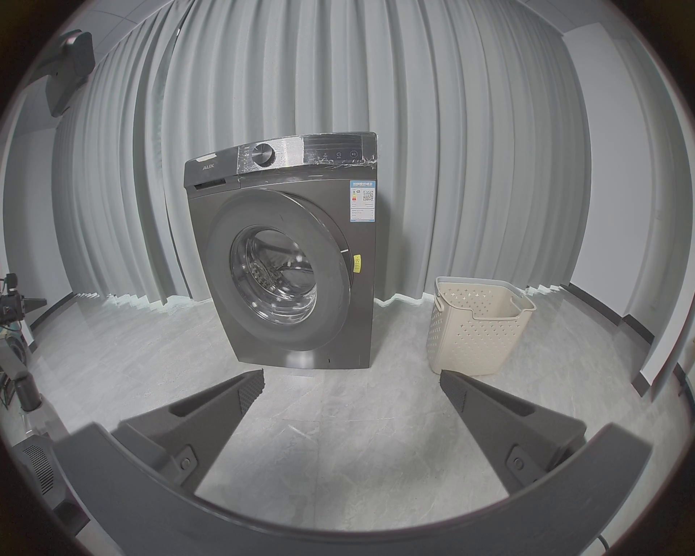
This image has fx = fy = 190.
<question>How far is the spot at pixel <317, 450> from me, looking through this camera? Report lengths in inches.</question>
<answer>17.9 inches</answer>
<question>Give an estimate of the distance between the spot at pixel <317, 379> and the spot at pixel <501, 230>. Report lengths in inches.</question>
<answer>57.5 inches</answer>
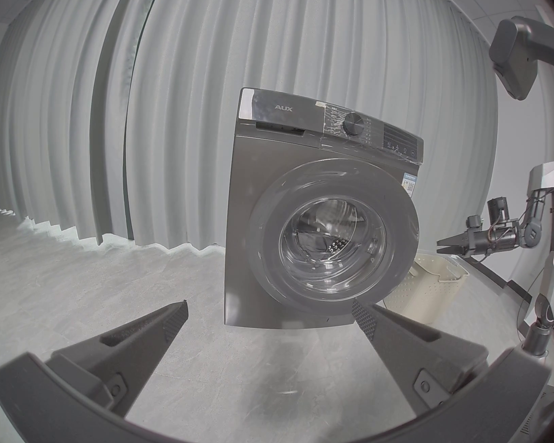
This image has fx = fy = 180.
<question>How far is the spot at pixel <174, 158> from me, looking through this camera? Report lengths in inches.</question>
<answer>35.2 inches</answer>
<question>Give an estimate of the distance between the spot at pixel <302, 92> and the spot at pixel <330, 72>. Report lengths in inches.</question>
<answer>9.1 inches</answer>
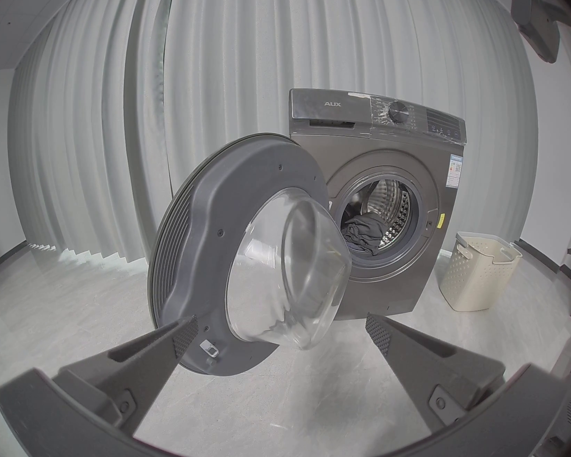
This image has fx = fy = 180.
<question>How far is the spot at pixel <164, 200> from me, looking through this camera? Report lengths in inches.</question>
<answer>41.1 inches</answer>
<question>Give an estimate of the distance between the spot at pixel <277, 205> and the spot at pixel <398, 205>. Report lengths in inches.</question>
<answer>23.4 inches</answer>
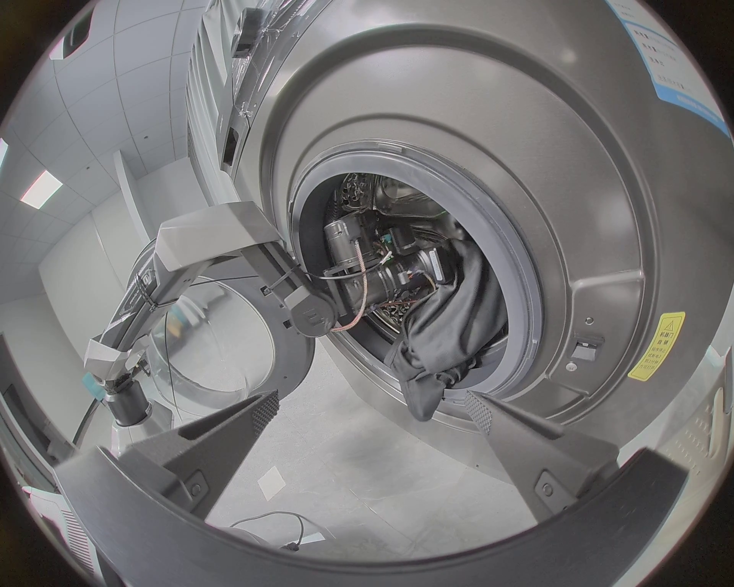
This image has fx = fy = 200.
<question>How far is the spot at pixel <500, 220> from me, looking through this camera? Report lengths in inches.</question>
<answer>3.6 inches</answer>
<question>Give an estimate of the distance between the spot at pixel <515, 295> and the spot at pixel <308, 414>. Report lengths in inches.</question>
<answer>31.3 inches</answer>
